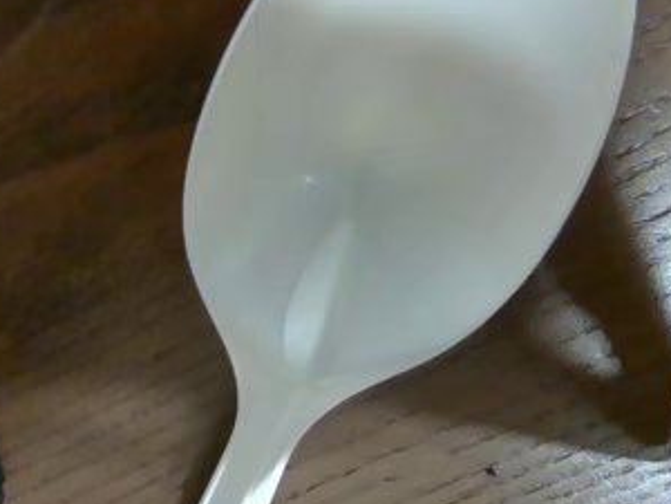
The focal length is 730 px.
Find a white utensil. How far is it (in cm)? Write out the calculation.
Location: (410, 104)
Endpoints: (200, 120), (522, 281)
Apparent size = √((522 − 200)² + (281 − 120)²) = 360 px
Physical size ≈ 3.7 cm
Depth = focal length × physical size / apparent size = 730 × 3.7 / 360 = 7.5 cm
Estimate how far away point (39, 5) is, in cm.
7.4
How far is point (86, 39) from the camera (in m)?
0.08
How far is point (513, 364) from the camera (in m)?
0.09
